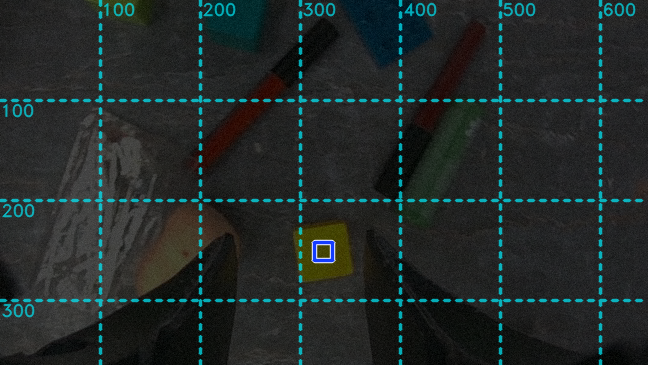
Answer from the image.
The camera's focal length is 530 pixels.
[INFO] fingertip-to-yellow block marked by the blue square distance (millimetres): 101
